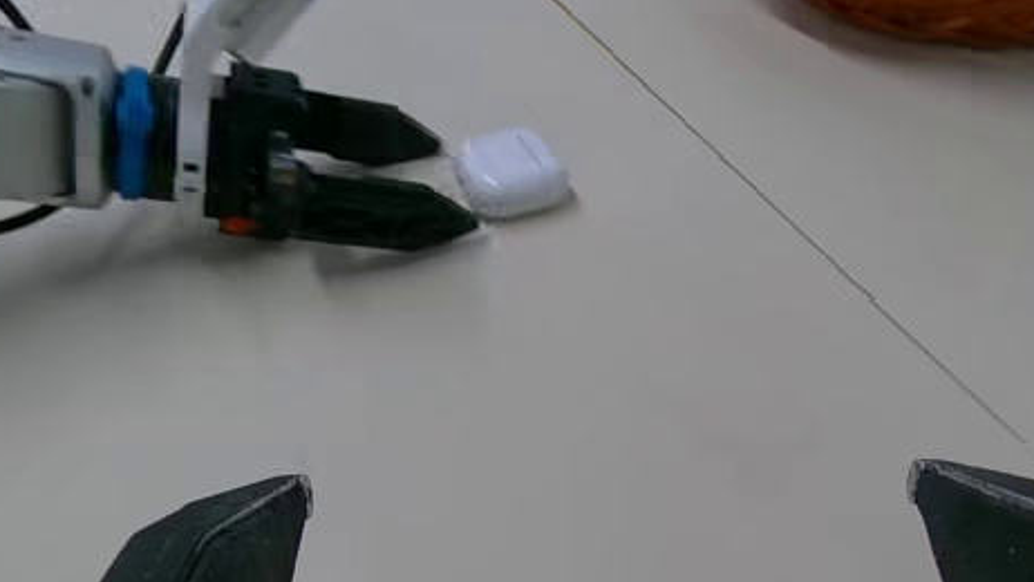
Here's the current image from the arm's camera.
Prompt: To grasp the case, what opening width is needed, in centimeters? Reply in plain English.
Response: Best guess: 4.6 cm.

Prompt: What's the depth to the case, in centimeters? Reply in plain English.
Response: 39.1 cm or so.

